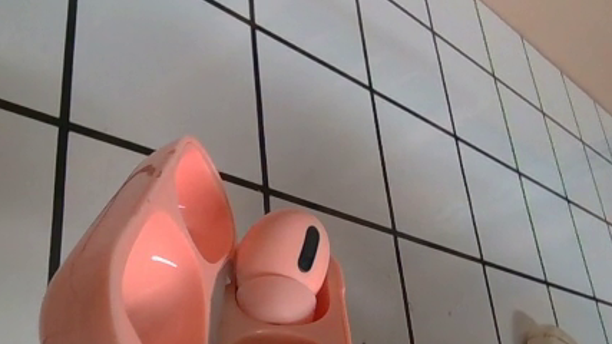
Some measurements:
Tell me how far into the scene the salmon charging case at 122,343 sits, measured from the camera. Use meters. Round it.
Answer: Roughly 0.05 meters.
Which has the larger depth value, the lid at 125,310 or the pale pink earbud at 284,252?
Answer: That would be the pale pink earbud.
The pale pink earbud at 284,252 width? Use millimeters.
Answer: That'd be about 15 millimeters.
